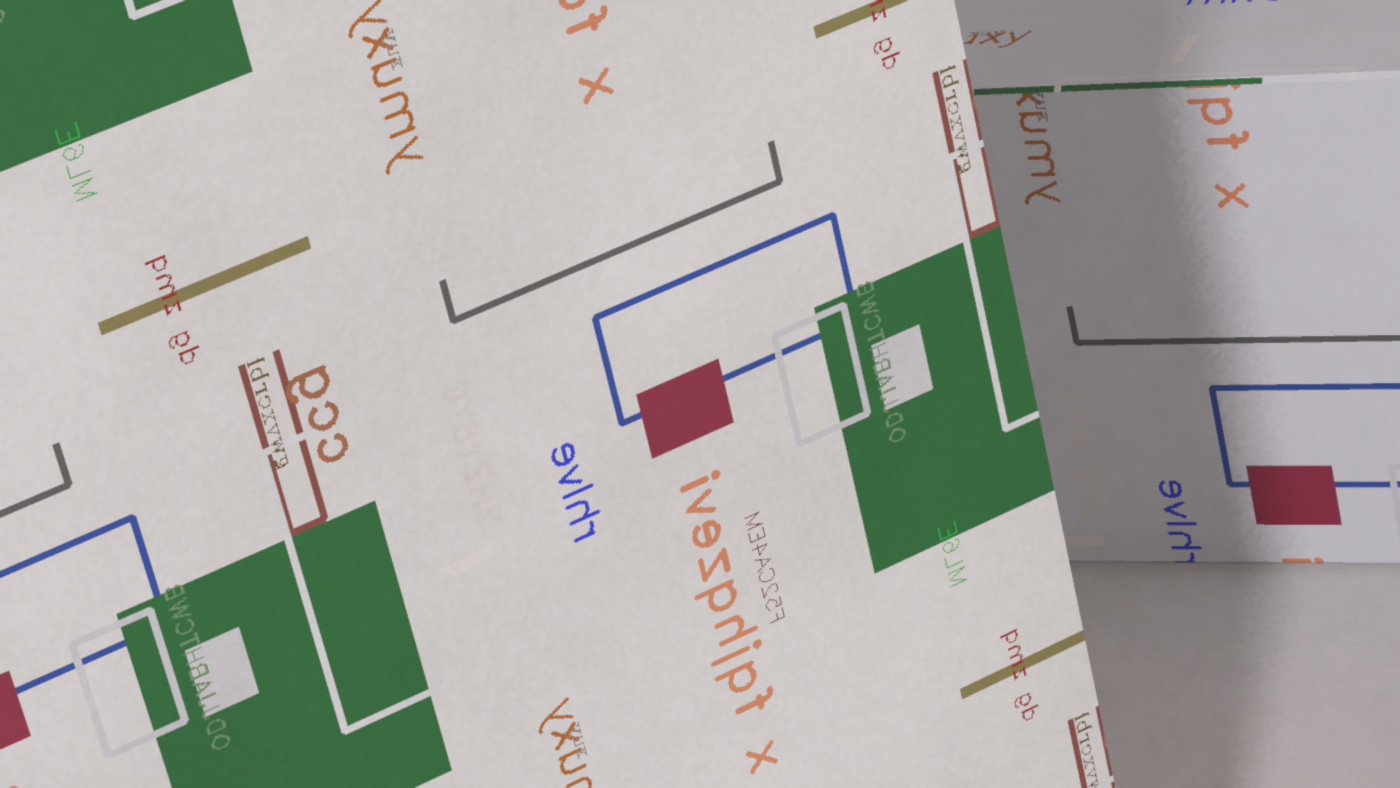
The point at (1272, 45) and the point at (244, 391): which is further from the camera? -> The point at (1272, 45)
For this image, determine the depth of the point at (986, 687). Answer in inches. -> Roughly 18.5 inches
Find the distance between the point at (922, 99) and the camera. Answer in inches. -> Roughly 17.5 inches
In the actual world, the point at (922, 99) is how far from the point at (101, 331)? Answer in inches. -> Roughly 3.5 inches
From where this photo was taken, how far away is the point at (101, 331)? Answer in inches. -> Roughly 16.1 inches
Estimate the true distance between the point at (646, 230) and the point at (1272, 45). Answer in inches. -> Roughly 7.4 inches
